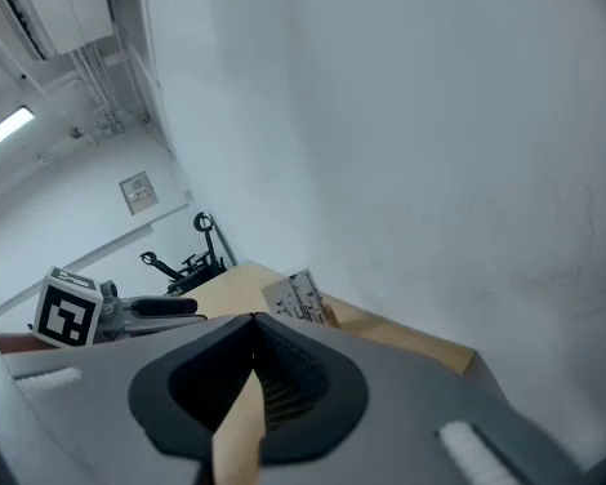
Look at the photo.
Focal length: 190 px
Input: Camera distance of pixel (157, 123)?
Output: 2.01 m
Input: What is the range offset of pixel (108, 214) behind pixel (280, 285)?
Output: 1.57 m
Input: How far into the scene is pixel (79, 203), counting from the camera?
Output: 1.61 m
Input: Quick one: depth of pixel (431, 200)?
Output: 0.19 m
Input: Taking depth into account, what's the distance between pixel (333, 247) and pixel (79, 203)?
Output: 3.47 m
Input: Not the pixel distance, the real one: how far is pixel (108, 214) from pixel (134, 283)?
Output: 1.11 m
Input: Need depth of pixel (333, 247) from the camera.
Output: 0.37 m
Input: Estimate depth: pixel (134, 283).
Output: 2.22 m
